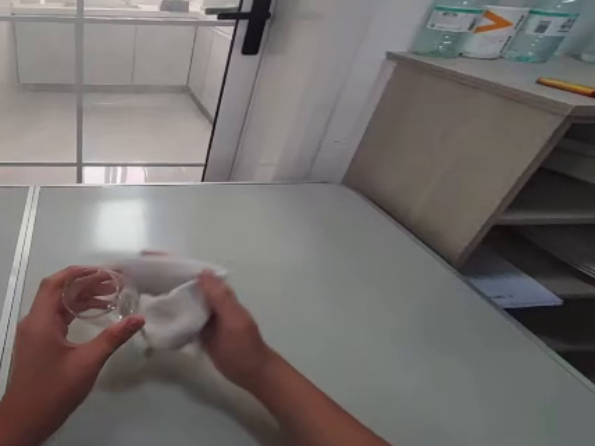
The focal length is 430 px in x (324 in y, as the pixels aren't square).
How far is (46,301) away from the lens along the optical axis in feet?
1.138

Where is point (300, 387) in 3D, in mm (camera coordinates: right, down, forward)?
(-7, 177, 445)

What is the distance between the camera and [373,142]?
2.974 ft

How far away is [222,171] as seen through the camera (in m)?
1.161

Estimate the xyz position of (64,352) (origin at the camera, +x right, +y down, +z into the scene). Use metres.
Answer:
(-0.175, 0.140, 0.339)

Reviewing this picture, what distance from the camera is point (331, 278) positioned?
0.877 m

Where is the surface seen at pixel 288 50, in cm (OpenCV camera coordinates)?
(0.3, -46.9, 90.0)

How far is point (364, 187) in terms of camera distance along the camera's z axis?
94.7 cm

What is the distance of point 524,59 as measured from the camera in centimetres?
86.0

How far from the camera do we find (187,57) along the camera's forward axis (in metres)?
2.729

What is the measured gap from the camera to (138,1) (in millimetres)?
2510

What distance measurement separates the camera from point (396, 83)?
32.76 inches
